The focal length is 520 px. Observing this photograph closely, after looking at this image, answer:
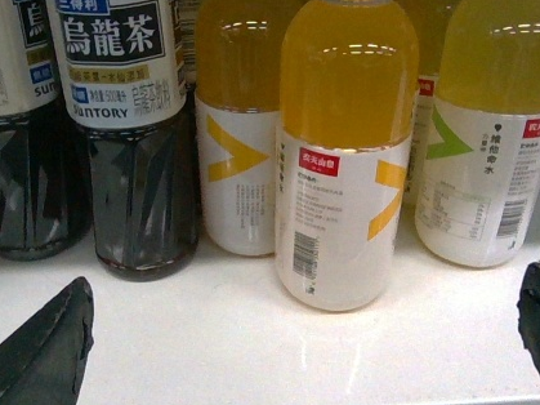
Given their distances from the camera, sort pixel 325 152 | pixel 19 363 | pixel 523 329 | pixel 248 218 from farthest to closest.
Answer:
1. pixel 248 218
2. pixel 325 152
3. pixel 523 329
4. pixel 19 363

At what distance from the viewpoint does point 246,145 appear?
0.278m

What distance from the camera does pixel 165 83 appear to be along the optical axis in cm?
25.4

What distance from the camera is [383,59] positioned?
21.9cm

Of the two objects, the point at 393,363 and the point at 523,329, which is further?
the point at 393,363

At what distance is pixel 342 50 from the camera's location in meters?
0.215

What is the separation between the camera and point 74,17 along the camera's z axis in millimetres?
224

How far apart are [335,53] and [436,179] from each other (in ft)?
0.398

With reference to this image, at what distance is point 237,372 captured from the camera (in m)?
0.253

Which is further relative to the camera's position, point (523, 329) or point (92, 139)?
point (92, 139)

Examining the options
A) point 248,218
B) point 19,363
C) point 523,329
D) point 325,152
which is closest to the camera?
point 19,363

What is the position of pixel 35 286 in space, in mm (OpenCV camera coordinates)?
(-133, 48, 291)

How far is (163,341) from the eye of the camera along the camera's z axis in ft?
0.871

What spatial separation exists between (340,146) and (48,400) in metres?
0.175

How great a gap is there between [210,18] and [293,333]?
16.7 centimetres

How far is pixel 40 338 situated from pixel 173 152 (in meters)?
0.204

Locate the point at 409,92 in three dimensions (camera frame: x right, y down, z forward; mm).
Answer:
(64, -51, 235)

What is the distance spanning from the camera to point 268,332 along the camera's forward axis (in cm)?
27.3

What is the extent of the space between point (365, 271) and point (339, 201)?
0.048 meters

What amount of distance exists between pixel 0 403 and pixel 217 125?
219 mm

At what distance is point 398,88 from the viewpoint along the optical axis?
0.228 meters

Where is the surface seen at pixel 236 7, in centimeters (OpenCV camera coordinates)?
(-1.7, -9.7, 24.9)

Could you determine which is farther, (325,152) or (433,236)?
(433,236)
